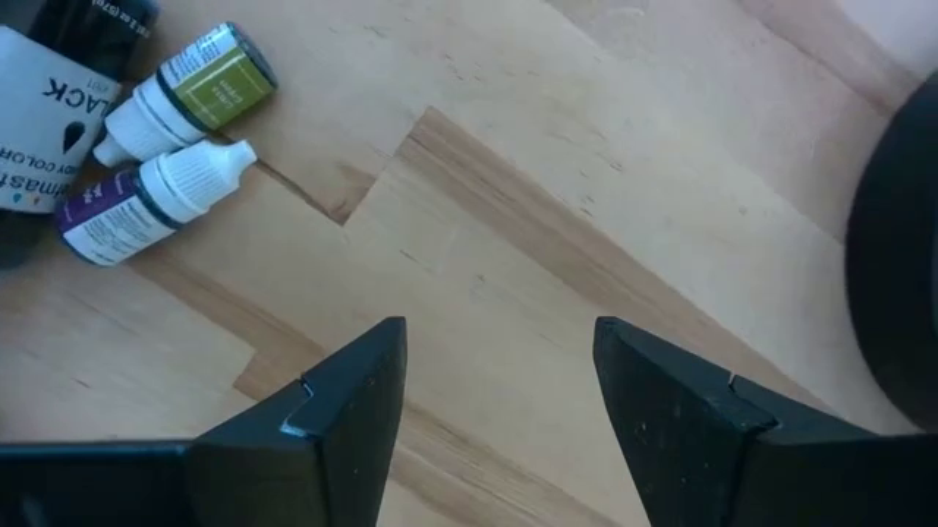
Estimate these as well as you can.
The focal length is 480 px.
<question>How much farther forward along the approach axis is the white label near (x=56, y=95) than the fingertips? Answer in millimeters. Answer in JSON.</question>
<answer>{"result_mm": 15}</answer>
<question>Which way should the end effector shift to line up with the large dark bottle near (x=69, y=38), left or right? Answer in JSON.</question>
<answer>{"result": "left"}</answer>
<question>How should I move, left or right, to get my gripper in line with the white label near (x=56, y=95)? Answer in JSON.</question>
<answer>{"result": "left"}</answer>
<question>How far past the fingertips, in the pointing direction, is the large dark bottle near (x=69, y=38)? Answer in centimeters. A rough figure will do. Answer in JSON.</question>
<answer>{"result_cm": 2}</answer>
